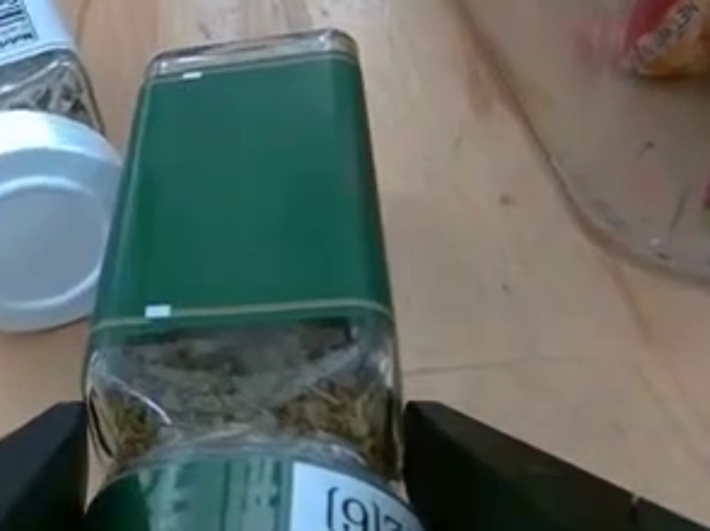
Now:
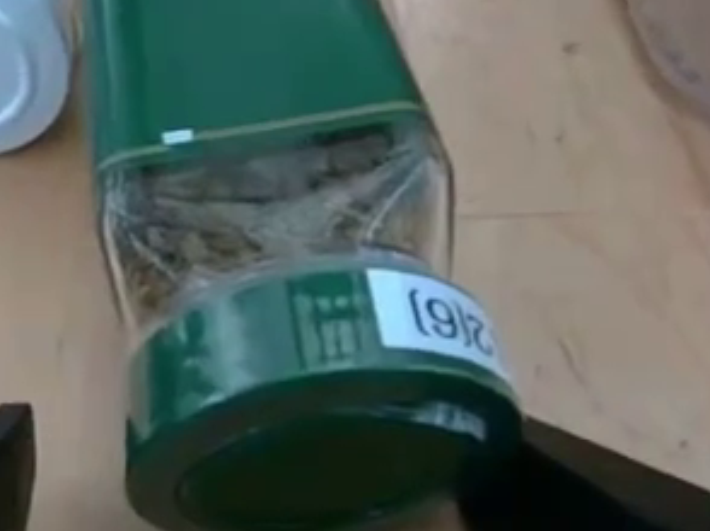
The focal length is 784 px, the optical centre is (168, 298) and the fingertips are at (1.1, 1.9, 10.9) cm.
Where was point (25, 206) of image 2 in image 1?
[60, 368]
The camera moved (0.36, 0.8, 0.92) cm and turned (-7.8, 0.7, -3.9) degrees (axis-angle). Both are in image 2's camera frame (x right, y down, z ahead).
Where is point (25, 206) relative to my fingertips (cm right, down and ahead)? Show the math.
In image 1: (60, 368)
Lens distortion: small
With the camera's turn undone = (60, 368) rotated by (7.8, -0.7, 3.9) degrees = (50, 253)
Disparity in y = 253 - 206 = 47 px
Pixels from centre = 253 - 298 = -45 px
Depth = (focal length * move down - pixels from centre * move ahead) / disparity = (784 * 0.8 - (-45) * 0.92) / 47 = (627.2 - (-41.4)) / 47 = 668.6 / 47 = 14.2 cm
Right of the camera = (x - centre x) * depth / focal length = (25 - 168) * 14.2 / 784 = -2.6 cm
Down from the camera = (y - centre y) * depth / focal length = (206 - 298) * 14.2 / 784 = -1.7 cm
Offset = (right, down, depth) - fingertips = (-2.6, -1.7, 14.2) - (1.1, 1.9, 10.9) = (-3.7, -3.6, 3.3) cm
Between the fingers? no
